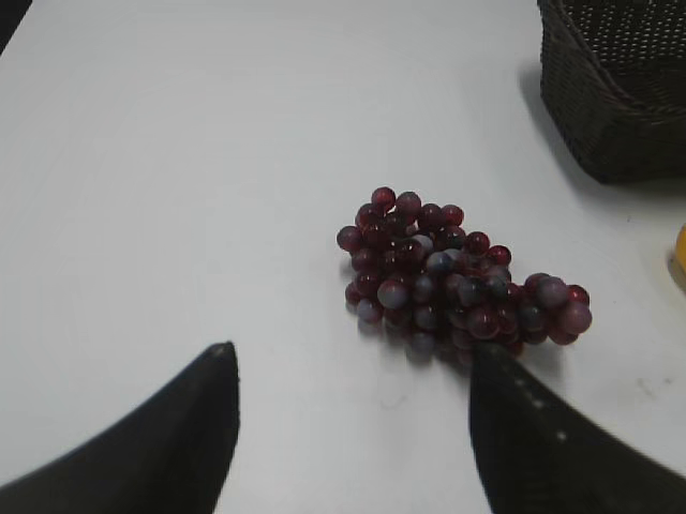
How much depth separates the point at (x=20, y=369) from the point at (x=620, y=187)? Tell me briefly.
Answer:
Estimated 0.103m.
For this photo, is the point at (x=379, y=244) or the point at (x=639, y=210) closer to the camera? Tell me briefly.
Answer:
The point at (x=379, y=244) is closer.
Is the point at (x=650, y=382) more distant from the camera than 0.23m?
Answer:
yes
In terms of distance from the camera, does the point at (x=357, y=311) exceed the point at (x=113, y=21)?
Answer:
no
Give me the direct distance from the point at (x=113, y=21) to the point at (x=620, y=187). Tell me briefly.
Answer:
Roughly 0.537m.
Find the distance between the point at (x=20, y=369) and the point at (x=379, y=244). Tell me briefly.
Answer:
The distance is about 0.249m.
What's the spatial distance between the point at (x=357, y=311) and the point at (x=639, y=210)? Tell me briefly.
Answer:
That's roughly 0.257m.
